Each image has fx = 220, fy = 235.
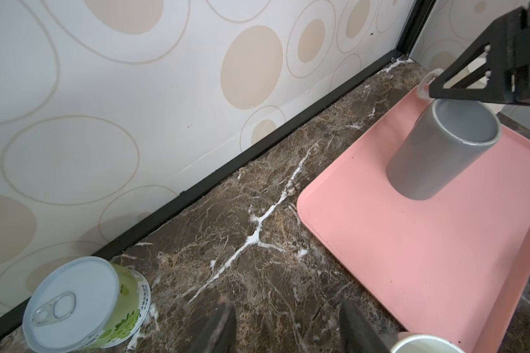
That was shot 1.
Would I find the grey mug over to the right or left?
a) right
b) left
a
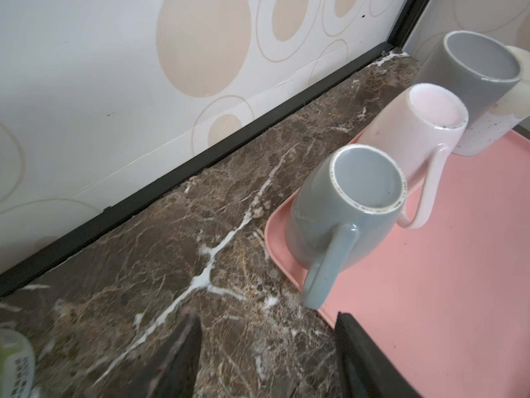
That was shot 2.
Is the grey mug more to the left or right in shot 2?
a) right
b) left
a
